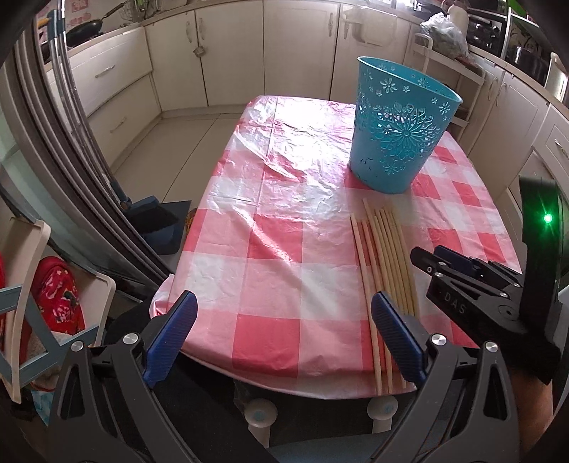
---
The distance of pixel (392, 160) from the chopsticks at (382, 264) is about 126mm.
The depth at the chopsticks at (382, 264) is 210mm.
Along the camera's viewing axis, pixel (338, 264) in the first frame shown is 213mm out.
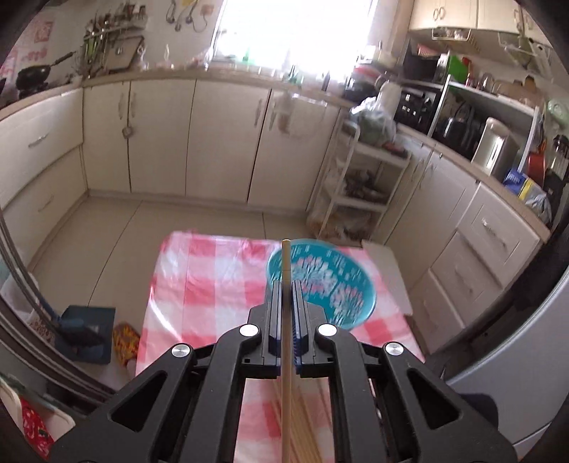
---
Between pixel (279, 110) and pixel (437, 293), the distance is 1082mm.
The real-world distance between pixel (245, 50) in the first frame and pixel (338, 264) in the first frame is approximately 1200mm.
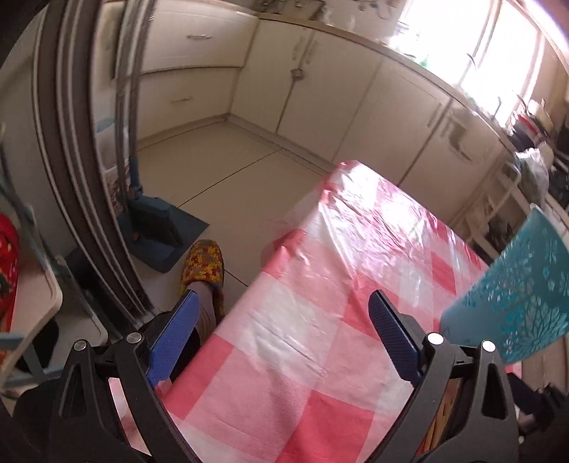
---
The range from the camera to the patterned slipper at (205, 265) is 506mm.
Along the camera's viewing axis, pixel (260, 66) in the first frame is 930mm out.
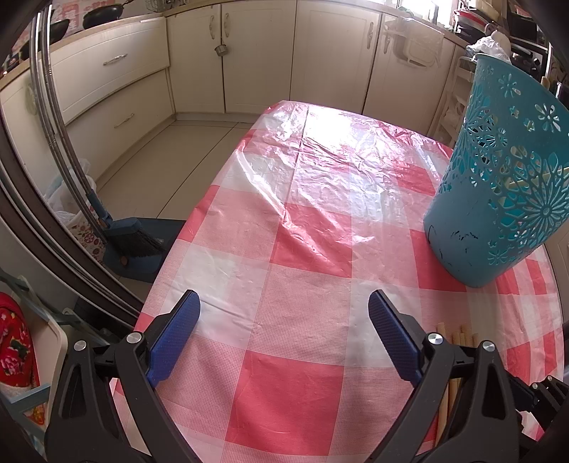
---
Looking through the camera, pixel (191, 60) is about 837mm away.
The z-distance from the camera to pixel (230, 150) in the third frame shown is 1062mm.
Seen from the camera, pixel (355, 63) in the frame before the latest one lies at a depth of 761mm.
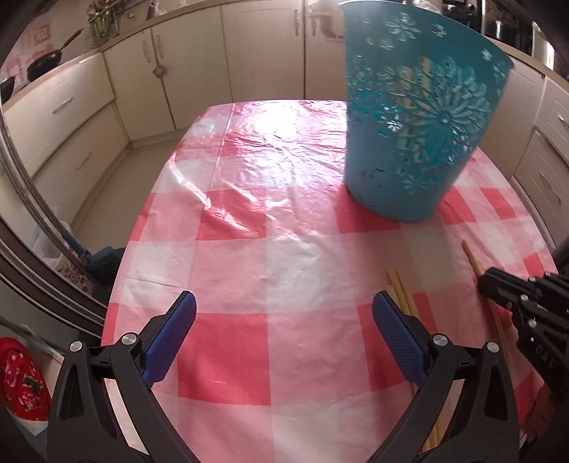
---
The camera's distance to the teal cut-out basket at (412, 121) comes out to 98mm.
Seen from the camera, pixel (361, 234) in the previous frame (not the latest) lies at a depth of 159mm.
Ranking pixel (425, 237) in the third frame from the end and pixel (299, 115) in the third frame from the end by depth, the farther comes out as pixel (299, 115) in the third frame from the end.
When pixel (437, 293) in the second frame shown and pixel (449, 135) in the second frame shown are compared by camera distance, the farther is pixel (449, 135) in the second frame shown.
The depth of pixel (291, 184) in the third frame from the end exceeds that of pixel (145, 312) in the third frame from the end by 592mm.
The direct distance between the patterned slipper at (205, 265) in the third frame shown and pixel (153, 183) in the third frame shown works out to 506mm.
